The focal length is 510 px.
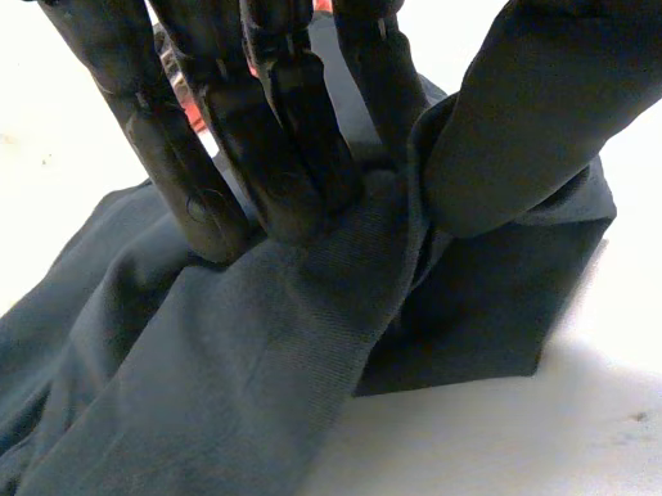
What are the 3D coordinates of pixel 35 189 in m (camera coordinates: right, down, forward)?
(-0.444, -0.088, 0.771)

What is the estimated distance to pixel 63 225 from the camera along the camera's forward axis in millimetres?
790

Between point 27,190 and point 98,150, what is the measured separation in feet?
0.46

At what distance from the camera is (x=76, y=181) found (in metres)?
0.82

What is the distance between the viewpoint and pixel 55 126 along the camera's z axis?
2.685 ft

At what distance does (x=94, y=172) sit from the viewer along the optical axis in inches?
33.45

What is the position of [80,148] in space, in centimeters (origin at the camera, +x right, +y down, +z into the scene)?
(-41.0, -16.3, 84.0)

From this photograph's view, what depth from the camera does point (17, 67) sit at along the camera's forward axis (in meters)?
0.80

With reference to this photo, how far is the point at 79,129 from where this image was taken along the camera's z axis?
0.85 m

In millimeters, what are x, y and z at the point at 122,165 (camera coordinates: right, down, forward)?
(-362, -144, 891)

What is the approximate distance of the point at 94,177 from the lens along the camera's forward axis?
0.85 meters

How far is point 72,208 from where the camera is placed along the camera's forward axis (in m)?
0.81

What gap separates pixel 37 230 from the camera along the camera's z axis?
0.76 m
